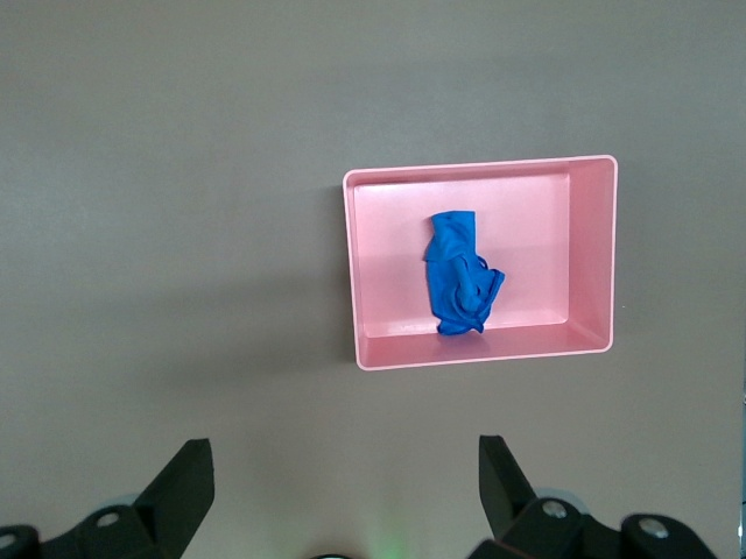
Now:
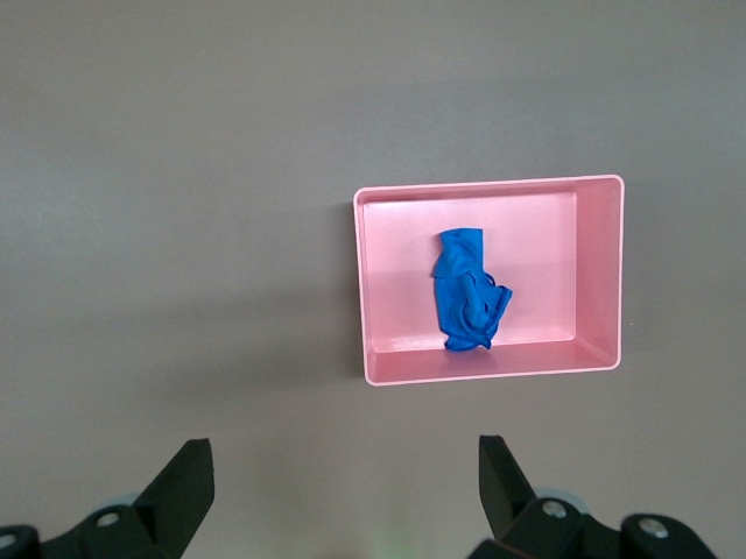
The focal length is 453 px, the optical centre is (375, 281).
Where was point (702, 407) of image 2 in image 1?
[693, 388]
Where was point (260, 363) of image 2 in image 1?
[251, 350]
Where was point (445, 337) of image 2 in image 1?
[438, 321]
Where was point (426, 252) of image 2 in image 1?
[417, 235]
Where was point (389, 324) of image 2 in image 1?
[381, 308]
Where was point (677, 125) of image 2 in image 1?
[672, 104]
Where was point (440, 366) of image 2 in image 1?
[432, 350]
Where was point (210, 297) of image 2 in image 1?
[199, 283]
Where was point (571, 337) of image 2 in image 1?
[564, 320]
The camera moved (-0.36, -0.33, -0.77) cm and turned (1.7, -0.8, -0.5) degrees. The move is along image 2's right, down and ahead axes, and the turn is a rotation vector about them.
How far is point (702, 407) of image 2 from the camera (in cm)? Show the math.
Same point in image 1: (693, 388)
Lens distortion: small
Without the rotation = (693, 388) rotated by (-1.7, 0.8, 0.5) degrees = (704, 406)
Shift in x = 704 - 702 = 2 px, too small to triangulate
Depth ≈ 66.6 cm
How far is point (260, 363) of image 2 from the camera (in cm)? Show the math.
Same point in image 1: (251, 350)
Lens distortion: small
Without the rotation = (251, 350) rotated by (-1.7, 0.8, 0.5) degrees = (257, 362)
Shift in x = 257 - 260 = -3 px, too small to triangulate
Depth ≈ 64.3 cm
